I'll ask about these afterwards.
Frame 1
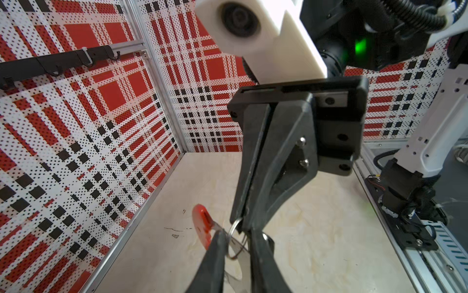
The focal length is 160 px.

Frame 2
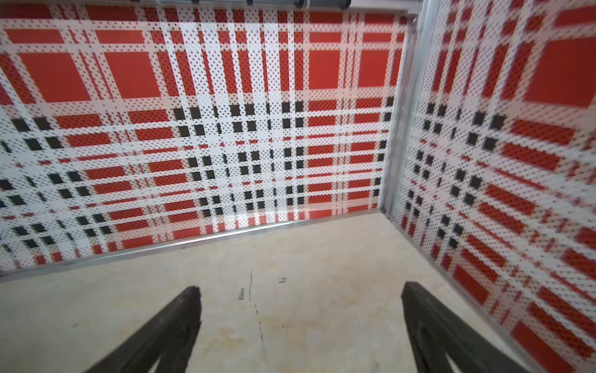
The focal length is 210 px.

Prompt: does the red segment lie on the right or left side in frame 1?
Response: Left.

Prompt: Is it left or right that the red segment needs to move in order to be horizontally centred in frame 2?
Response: Right.

